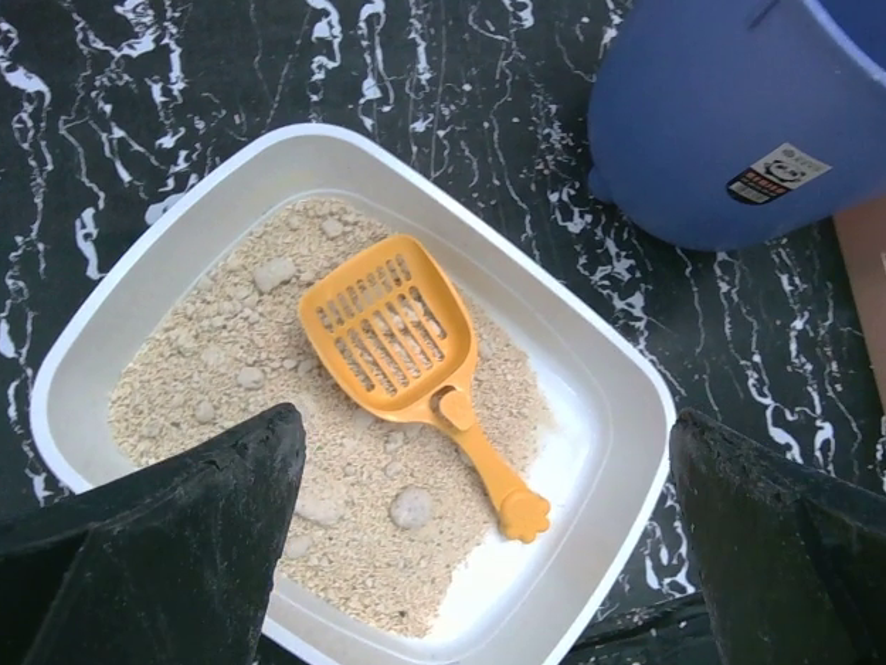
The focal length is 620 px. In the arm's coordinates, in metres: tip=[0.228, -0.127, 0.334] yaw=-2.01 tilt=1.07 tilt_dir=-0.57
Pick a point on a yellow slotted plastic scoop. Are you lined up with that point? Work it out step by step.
Yellow slotted plastic scoop: at (387, 325)
Spot straight below the gripper: (388, 444)
Error right in the picture ≈ -0.004 m
Error up in the picture ≈ 0.086 m
Picture right, in the arm's axes = (cos(yaw), sin(yaw)) = (cos(-2.01), sin(-2.01)) = (-0.425, -0.905)
Picture up, in the arm's axes = (-sin(yaw), cos(yaw)) = (0.905, -0.425)
Move = error right × picture right + error up × picture up = -0.004 × (-0.425, -0.905) + 0.086 × (0.905, -0.425) = (0.080, -0.033) m
New position = tip + move = (0.228, -0.127) + (0.080, -0.033) = (0.308, -0.160) m
Length of the move = √(0.080² + (-0.033)²) = 0.087 m
Lined up (within 0.02 m)? 0.087 ≥ 0.02, so no
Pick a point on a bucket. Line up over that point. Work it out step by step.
Bucket: at (778, 107)
Spot straight below the gripper: (388, 444)
Error right in the picture ≈ 0.175 m
Error up in the picture ≈ 0.166 m
Picture right, in the arm's axes = (cos(yaw), sin(yaw)) = (cos(-2.01), sin(-2.01)) = (-0.425, -0.905)
Picture up, in the arm's axes = (-sin(yaw), cos(yaw)) = (0.905, -0.425)
Move = error right × picture right + error up × picture up = 0.175 × (-0.425, -0.905) + 0.166 × (0.905, -0.425) = (0.076, -0.229) m
New position = tip + move = (0.228, -0.127) + (0.076, -0.229) = (0.304, -0.356) m
Length of the move = √(0.076² + (-0.229)²) = 0.241 m
Lined up before the move (within 0.02 m)? 0.241 ≥ 0.02, so no
